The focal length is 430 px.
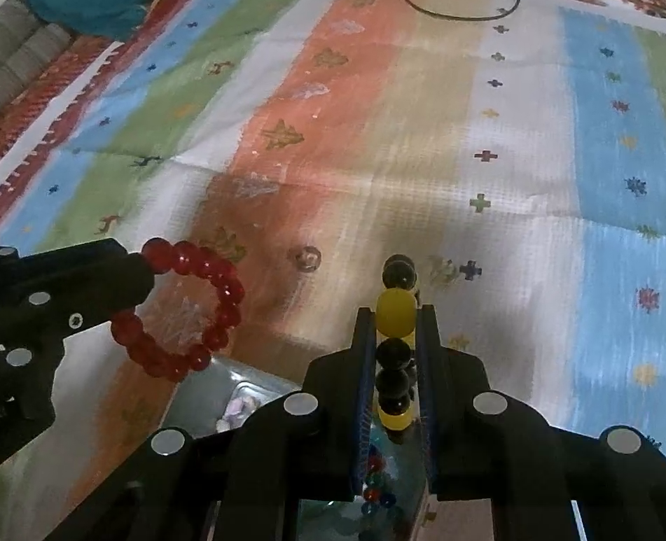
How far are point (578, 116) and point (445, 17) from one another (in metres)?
0.233

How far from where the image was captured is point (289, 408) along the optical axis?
8.2cm

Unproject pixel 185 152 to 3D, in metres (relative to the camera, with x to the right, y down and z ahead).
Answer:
(-0.153, -0.114, 0.409)

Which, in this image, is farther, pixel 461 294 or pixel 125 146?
pixel 125 146

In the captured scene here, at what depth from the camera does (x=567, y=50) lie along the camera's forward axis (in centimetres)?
41.3

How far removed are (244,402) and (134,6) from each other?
69.9 cm

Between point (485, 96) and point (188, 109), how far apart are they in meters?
0.327

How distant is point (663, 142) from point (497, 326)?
27.5 centimetres

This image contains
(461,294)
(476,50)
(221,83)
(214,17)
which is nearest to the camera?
(461,294)

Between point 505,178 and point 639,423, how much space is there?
222mm

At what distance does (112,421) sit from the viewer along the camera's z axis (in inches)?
10.82

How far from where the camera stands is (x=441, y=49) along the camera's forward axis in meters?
0.437

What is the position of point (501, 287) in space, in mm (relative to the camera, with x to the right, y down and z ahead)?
(117, 13, 288)

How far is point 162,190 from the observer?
1.271 feet

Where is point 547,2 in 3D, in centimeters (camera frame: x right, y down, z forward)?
(29.9, -38.3, 47.3)

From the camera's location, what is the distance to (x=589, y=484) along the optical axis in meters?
0.061

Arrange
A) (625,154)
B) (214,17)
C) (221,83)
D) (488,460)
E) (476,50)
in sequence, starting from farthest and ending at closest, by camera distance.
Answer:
(214,17), (221,83), (476,50), (625,154), (488,460)

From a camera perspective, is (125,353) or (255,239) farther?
(255,239)

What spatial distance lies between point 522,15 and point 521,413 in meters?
0.573

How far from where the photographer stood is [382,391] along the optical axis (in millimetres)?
122

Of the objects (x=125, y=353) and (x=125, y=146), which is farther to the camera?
(x=125, y=146)

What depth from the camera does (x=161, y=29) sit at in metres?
0.582

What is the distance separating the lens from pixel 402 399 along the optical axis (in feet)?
0.402
